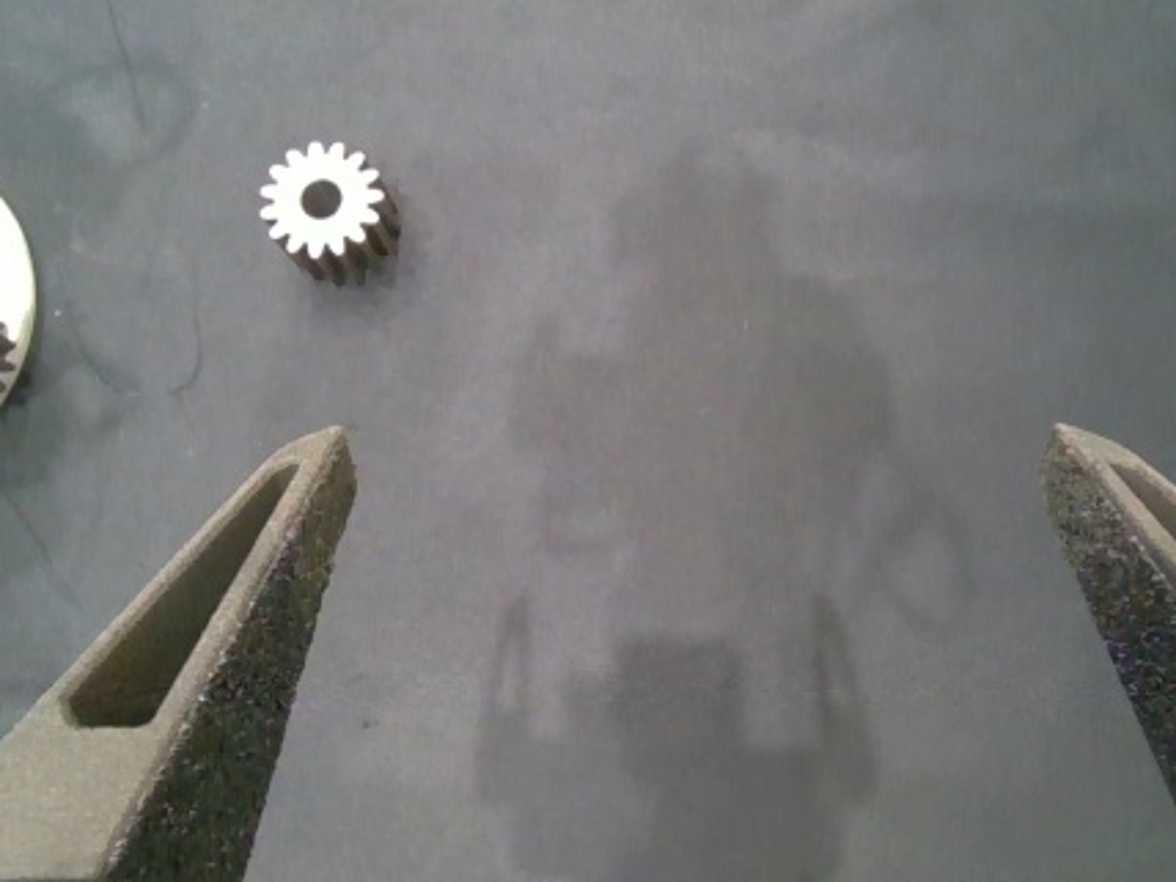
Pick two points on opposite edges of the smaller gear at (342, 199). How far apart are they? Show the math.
Actual size ≈ 4.0 cm
Opposite edges: (289, 253), (372, 169)
Apparent size = √((372 − 289)² + (253 − 169)²) = 118 px
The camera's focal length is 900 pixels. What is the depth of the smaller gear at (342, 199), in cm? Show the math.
Distance from the camera = focal length × actual size / apparent size = 900 × 4.0 / 118 = 30.5 cm
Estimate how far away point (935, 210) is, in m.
0.328
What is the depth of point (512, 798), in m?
0.300
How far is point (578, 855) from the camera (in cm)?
29.7
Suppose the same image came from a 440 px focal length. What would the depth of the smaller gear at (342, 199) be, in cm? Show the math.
Distance from the camera = focal length × actual size / apparent size = 440 × 4.0 / 118 = 14.9 cm
